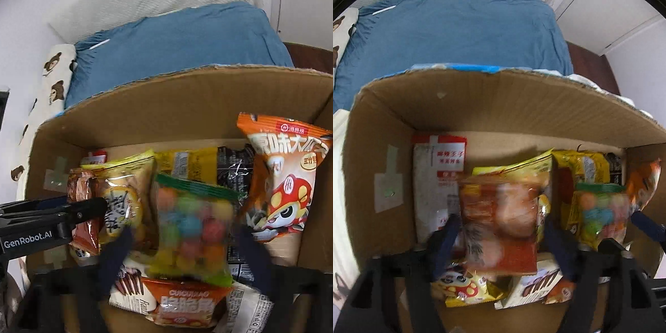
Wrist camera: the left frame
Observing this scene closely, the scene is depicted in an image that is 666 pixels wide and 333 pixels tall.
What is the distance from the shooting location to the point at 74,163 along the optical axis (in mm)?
241

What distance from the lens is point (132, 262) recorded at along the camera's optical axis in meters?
0.149

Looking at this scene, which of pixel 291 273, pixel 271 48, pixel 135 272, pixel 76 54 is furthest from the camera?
pixel 76 54

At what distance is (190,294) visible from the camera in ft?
0.383

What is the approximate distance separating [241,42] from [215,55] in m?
0.147

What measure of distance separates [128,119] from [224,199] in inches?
3.82

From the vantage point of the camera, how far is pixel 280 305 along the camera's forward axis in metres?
0.039

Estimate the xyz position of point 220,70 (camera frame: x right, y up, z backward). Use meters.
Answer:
(0.025, 0.049, -0.074)

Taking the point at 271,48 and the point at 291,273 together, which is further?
the point at 271,48

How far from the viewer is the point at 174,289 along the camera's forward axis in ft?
0.396

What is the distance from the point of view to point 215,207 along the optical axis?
0.393 feet

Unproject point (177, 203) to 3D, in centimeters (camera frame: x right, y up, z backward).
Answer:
(0.8, -2.8, -13.0)

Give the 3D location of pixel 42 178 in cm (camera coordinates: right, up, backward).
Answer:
(-17.2, -1.2, -19.3)

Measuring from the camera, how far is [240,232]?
0.092 meters

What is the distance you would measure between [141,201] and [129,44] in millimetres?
1054

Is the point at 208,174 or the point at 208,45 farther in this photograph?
the point at 208,45

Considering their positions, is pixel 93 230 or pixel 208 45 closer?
pixel 93 230

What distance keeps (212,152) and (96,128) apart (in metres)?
0.113

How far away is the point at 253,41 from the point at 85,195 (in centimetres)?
82.0

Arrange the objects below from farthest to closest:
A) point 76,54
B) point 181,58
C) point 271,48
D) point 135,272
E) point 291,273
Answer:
point 76,54, point 181,58, point 271,48, point 135,272, point 291,273

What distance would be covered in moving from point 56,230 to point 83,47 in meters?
1.471

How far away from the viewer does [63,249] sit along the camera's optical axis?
0.209 metres

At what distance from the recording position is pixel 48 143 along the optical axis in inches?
7.66
